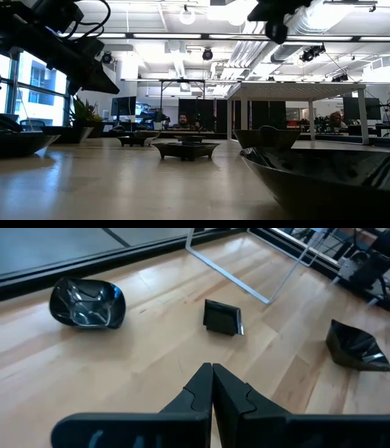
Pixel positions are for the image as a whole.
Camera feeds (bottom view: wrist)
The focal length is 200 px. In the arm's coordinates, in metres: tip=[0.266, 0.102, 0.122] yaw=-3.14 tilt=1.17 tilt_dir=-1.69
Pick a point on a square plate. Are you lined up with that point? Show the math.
Square plate: pixel (222, 317)
Where the gripper would land if lowered vertically: (172, 444)
Offset right in the image ≈ 0.060 m
Offset up in the image ≈ 0.189 m
Image right, in the arm's axes = (cos(yaw), sin(yaw)) = (cos(-3.14), sin(-3.14)) = (-1.000, -0.002)
Image up, in the arm's axes = (-sin(yaw), cos(yaw)) = (0.002, -1.000)
Move = offset right · image right + offset up · image up = 0.060 · (-1.000, -0.002) + 0.189 · (0.002, -1.000) = (-0.060, -0.189) m
Target = tip + move = (0.266, 0.102) + (-0.060, -0.189) = (0.206, -0.087) m
Length of the move = √((-0.060)² + (-0.189)²) = 0.198 m
Lined up (within 0.02 m)? 0.198 ≥ 0.02, so no
